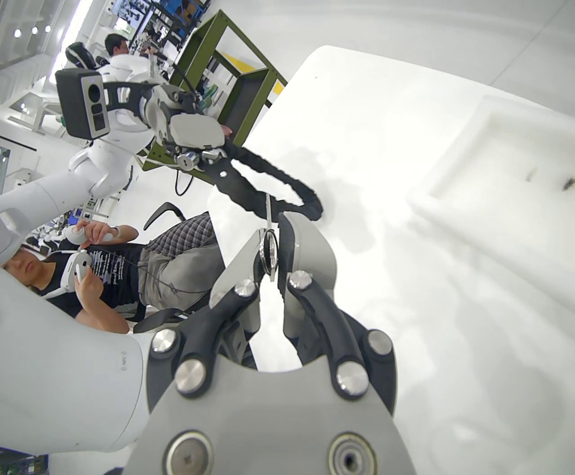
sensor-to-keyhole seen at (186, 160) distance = 232mm.
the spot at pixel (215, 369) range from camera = 62mm.
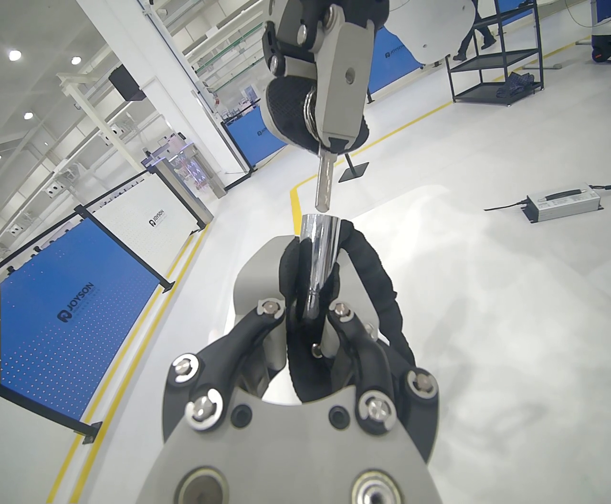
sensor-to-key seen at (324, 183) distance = 125mm.
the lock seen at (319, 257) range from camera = 108mm.
